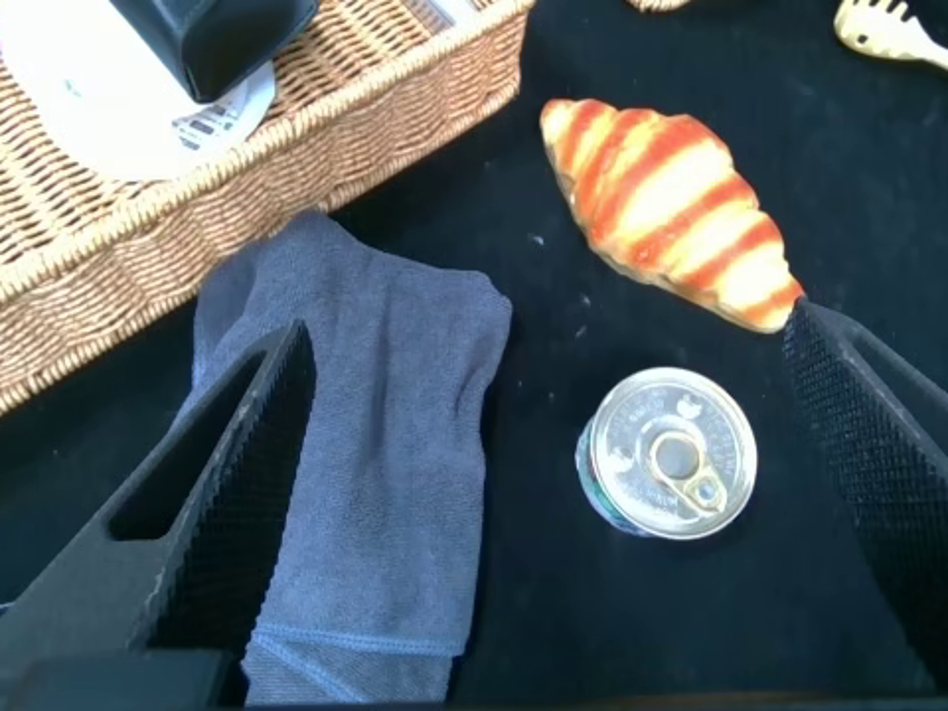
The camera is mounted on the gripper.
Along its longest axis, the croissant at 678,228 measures five inches.
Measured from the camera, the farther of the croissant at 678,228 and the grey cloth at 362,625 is the croissant.
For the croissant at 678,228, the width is three inches.
